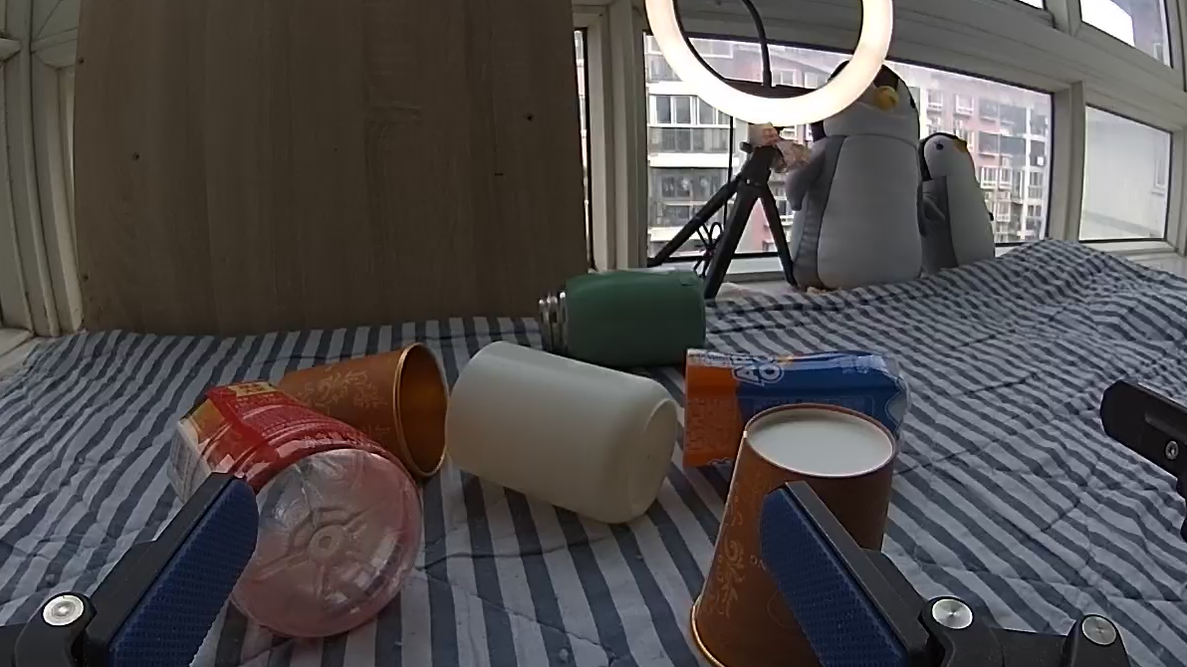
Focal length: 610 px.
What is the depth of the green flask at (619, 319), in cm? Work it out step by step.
Real size ~ 12.5 cm
Edges: (540, 323), (705, 316)
Apparent size = sqrt((705 - 540)**2 + (323 - 316)**2) = 165 px
Depth = focal length * real size / apparent size = 610 * 12.5 / 165 = 46.2 cm
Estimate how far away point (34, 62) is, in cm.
54.2
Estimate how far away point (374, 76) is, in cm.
56.1
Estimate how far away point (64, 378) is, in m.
0.447
